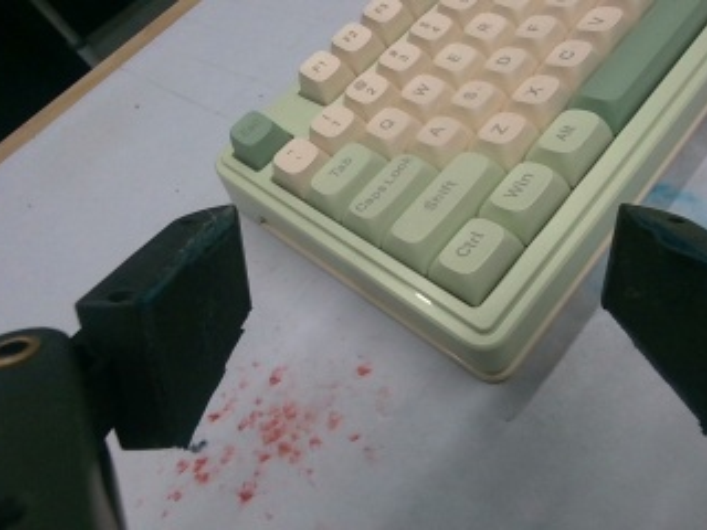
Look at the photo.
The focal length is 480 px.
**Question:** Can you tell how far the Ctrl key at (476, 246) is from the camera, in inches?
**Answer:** 5.1 inches

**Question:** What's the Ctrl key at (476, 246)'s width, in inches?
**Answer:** 0.9 inches

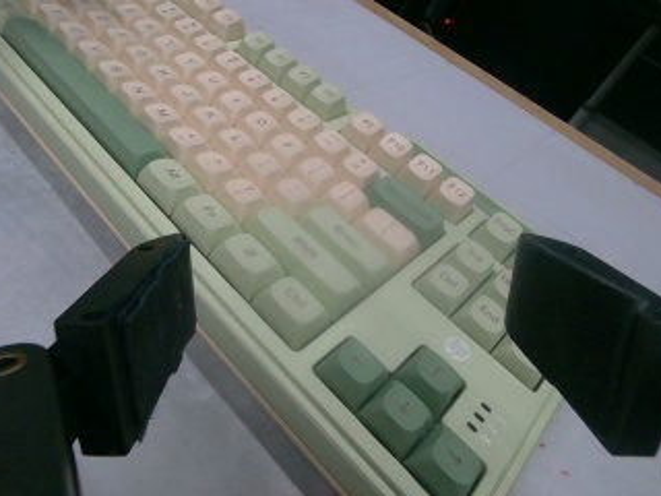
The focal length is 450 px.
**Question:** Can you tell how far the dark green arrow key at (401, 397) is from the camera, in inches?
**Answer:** 5.4 inches

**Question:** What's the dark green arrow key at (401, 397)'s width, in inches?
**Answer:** 0.7 inches

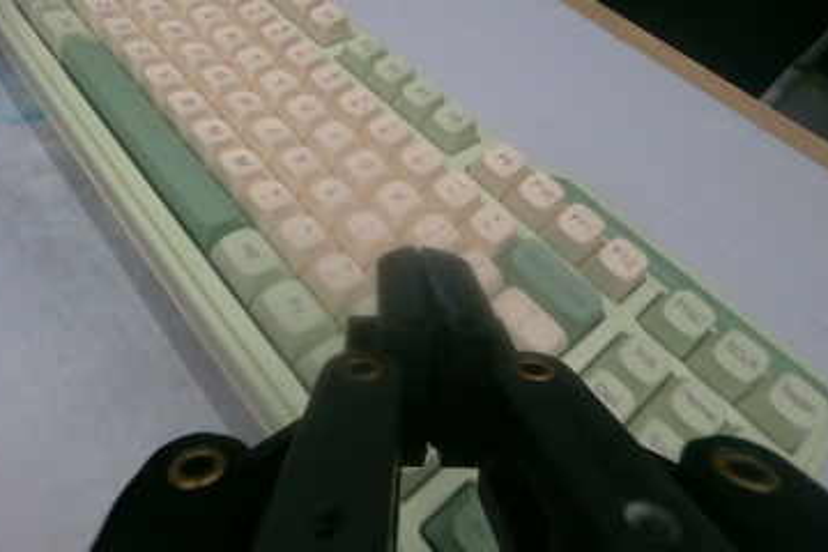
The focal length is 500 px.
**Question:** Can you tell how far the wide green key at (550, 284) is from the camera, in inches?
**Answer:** 6.4 inches

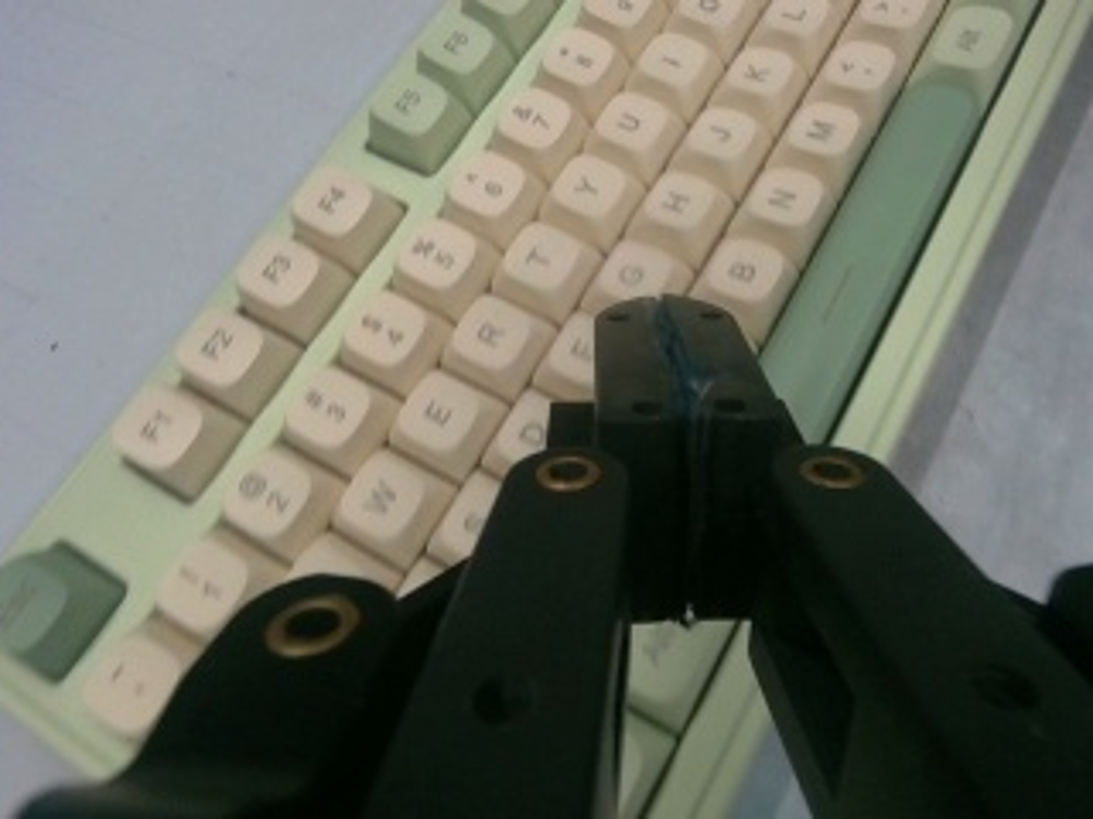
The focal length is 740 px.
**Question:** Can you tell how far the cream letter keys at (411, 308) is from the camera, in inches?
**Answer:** 5.8 inches

